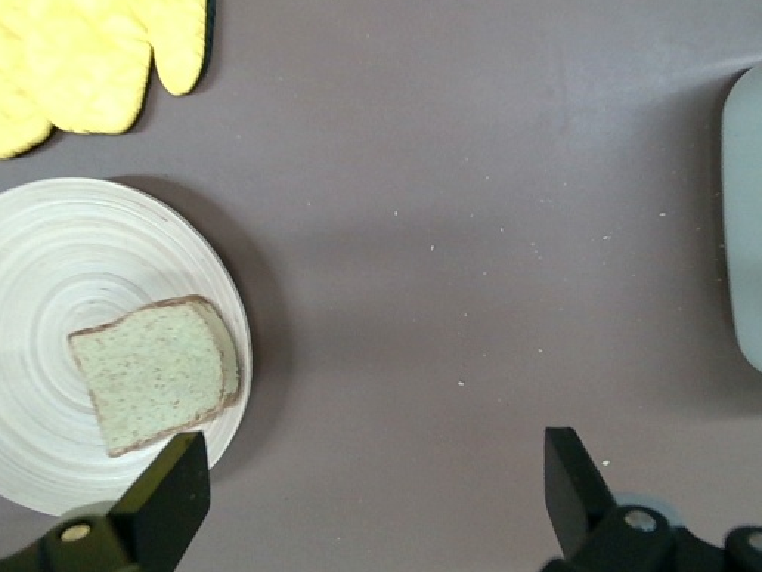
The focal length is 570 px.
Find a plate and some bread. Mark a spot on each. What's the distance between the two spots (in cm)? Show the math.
Plate: pixel (58, 257), depth: about 51.0 cm
Bread: pixel (160, 370), depth: about 49.7 cm
Offset in the image plane: about 13.8 cm
Depth offset = 51.0 - 49.7 = 1.3 cm
Distance = sqrt(offset in the image plane^2 + depth offset^2) = sqrt(13.8^2 + 1.3^2) = 13.9 cm
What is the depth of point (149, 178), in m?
0.511
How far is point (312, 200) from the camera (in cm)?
49.5
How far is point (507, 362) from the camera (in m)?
0.490
